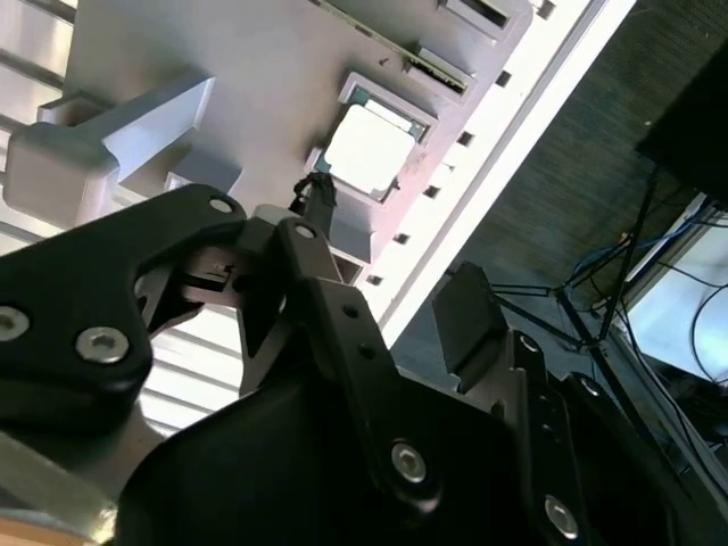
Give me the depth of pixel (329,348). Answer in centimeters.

8.0

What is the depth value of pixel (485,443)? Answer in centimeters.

8.3

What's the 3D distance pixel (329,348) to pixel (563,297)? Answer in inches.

48.5

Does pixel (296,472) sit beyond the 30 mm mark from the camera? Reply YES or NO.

YES

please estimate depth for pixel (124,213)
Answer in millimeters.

90

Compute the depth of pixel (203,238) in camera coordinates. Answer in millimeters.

97

